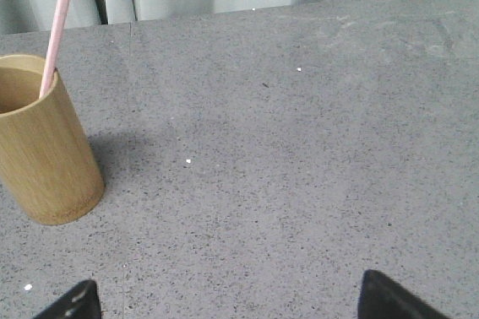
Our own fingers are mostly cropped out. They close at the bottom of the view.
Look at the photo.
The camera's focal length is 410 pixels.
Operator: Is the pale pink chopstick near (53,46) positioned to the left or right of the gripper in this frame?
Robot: left
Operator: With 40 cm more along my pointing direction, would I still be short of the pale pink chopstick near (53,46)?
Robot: no
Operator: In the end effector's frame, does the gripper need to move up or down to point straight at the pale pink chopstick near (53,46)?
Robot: up
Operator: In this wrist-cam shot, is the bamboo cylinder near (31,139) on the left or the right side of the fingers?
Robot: left
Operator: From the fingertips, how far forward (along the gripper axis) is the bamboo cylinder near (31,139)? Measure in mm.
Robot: 201 mm
